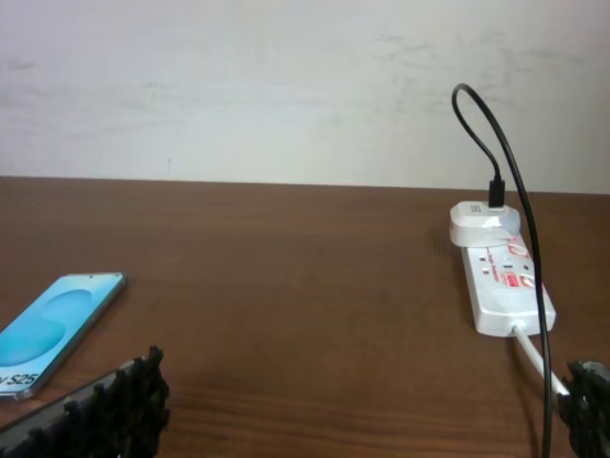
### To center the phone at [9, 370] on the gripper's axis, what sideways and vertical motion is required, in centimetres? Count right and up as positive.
(-27, -15)

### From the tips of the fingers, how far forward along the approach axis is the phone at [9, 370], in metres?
0.16

